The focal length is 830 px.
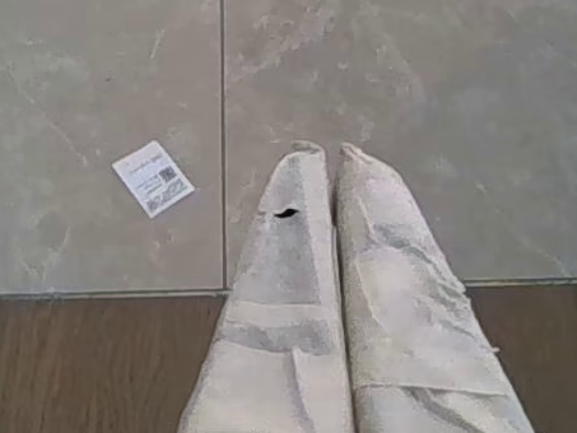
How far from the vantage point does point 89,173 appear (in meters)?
0.796

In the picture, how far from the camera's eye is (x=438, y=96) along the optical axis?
85.2 centimetres

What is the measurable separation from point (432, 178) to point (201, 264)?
9.34 inches

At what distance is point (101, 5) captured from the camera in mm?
892

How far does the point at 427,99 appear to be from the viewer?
0.850 m

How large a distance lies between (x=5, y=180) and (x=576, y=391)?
0.556 meters

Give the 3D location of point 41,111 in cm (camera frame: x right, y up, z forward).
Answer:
(-25.1, 10.5, 82.6)

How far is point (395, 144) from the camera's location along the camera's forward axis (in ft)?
2.702

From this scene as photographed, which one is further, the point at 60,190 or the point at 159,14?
the point at 159,14

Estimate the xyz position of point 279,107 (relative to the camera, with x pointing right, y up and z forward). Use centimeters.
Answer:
(-1.1, 10.9, 83.9)

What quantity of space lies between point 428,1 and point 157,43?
297mm

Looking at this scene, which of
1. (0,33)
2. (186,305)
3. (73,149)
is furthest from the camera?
(0,33)

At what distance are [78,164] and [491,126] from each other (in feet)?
1.347

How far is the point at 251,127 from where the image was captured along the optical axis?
32.54 inches

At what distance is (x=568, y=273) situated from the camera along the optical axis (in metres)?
0.768

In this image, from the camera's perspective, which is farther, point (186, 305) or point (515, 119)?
point (515, 119)

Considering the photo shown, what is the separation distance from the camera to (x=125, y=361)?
712 mm

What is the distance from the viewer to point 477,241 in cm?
77.9

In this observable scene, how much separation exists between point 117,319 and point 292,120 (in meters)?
0.264

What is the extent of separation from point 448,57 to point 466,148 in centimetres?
11.1

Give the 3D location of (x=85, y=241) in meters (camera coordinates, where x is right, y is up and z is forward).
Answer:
(-0.190, -0.024, 0.762)

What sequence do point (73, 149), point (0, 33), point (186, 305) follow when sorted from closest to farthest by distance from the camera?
point (186, 305) < point (73, 149) < point (0, 33)
